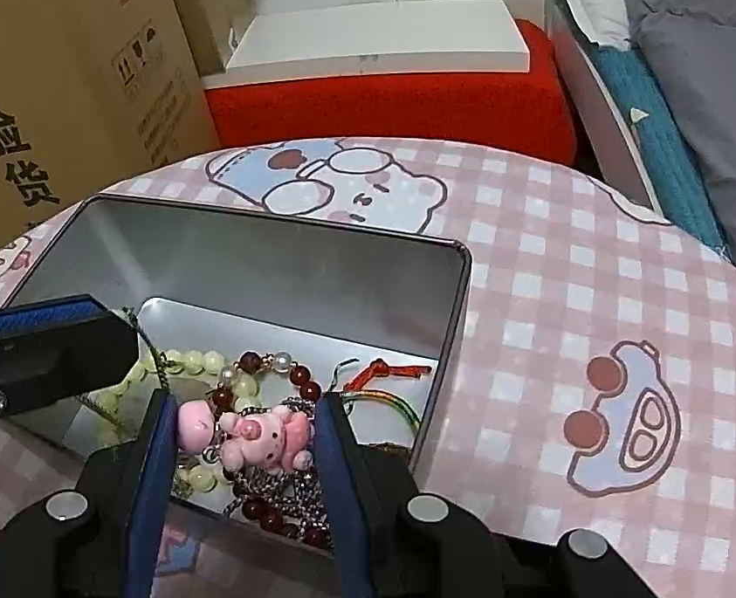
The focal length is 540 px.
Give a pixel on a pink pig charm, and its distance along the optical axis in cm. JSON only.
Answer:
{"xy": [257, 429], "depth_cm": 11.5}

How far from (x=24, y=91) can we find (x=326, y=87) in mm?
582

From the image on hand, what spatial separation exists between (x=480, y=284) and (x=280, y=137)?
37.90 inches

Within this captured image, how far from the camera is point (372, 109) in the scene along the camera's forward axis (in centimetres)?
103.7

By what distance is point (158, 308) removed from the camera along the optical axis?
23.0 cm

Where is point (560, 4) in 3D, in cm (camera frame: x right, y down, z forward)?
(47.5, -64.2, 104.4)

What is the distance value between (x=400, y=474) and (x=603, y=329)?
0.487 ft

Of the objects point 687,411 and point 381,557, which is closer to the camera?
point 381,557

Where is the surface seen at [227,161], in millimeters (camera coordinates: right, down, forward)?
(-79, -79, 295)

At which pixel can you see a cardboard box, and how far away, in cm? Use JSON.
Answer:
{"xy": [35, 80], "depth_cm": 61.6}

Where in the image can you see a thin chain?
(157, 377)

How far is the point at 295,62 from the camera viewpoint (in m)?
1.023

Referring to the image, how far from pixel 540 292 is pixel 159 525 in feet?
0.599

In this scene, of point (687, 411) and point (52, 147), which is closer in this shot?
point (687, 411)

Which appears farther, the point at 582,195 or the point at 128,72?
the point at 128,72

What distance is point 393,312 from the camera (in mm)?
188

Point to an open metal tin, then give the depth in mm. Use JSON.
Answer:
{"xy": [271, 264], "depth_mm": 186}

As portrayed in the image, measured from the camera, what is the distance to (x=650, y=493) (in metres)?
0.167

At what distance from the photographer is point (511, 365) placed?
0.205m

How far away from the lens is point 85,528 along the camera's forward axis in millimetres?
67

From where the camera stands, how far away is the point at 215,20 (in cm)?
96.3
